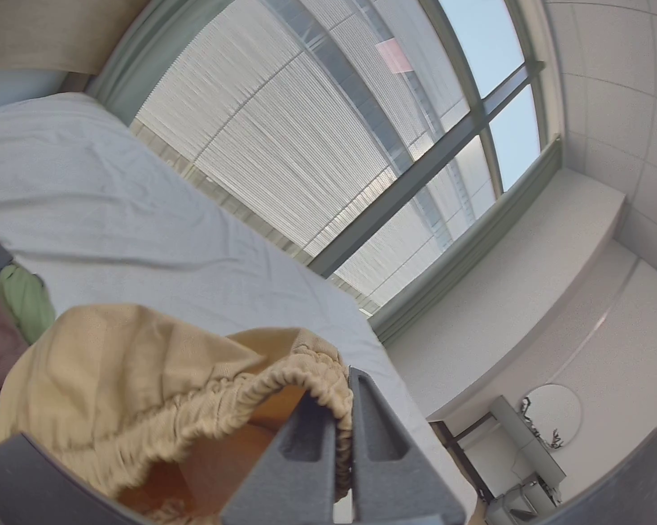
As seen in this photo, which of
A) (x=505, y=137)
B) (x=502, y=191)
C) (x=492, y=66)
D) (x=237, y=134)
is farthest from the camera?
(x=502, y=191)

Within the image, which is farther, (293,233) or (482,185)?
(482,185)

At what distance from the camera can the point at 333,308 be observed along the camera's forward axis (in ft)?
4.04

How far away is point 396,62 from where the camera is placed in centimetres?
103.6

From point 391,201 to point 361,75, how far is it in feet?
2.56

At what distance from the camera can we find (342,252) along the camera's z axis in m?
1.50

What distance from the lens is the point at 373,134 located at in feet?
4.12

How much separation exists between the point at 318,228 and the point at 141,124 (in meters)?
1.14

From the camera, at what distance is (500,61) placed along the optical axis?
1.15 metres

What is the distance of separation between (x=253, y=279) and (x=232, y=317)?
0.804 feet

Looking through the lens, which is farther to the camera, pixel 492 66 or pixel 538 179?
pixel 538 179

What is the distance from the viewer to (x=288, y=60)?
87.9cm

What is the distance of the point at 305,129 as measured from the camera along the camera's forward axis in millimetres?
1114

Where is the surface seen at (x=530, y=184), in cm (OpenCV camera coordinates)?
(192.0, -72.4, 167.9)

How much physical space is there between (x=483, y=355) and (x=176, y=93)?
2.62 m

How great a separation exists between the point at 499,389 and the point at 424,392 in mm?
982

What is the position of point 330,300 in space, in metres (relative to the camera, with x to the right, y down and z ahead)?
(0.008, 0.209, 1.283)

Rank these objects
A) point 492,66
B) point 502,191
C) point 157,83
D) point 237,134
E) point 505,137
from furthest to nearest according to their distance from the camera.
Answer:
point 502,191, point 505,137, point 492,66, point 237,134, point 157,83

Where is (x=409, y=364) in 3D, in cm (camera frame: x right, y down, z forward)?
(72.6, 93.0, 193.8)

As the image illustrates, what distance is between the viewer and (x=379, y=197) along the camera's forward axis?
1513 millimetres

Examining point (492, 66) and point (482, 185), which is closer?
point (492, 66)

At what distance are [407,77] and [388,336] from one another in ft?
6.62

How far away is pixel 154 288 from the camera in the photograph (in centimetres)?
42.0
